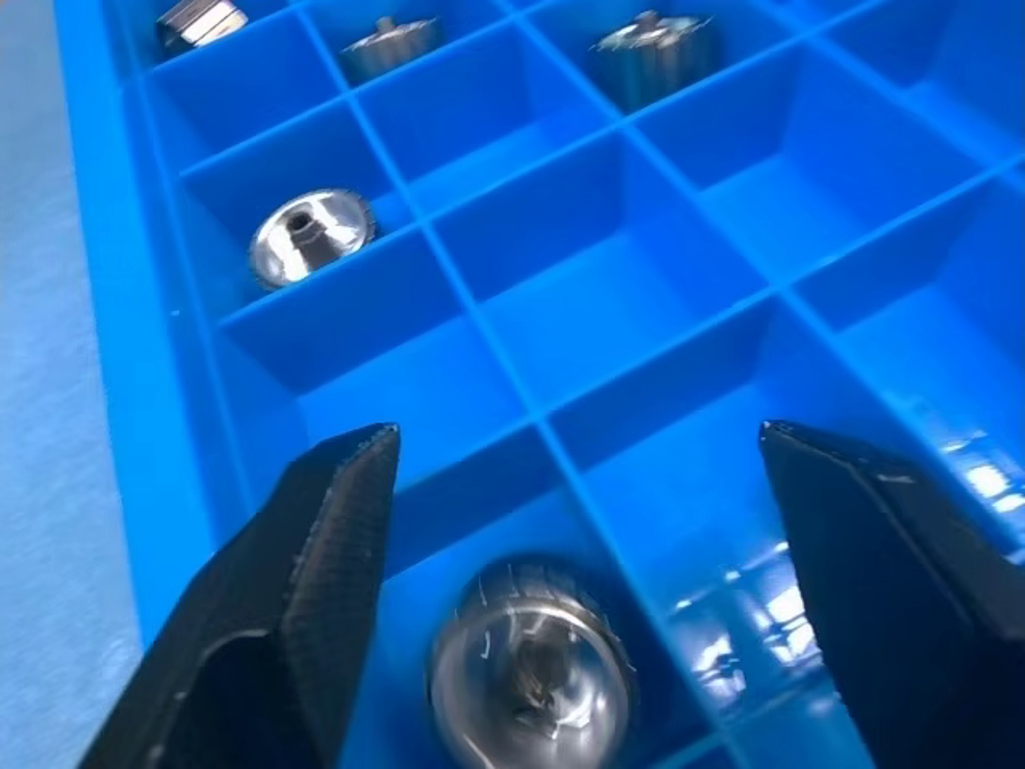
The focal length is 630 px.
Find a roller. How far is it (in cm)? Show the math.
Location: (529, 672)
Edge pixels: (428, 662), (630, 662)
Size in the image = 630 - 428 = 202 px
Physical size: about 3.3 cm
Distance from the camera = focal length * physical size / size in the image = 630 * 3.3 / 202 = 10.3 cm
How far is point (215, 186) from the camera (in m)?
0.167
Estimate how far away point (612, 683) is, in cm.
9.8
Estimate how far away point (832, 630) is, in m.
0.080
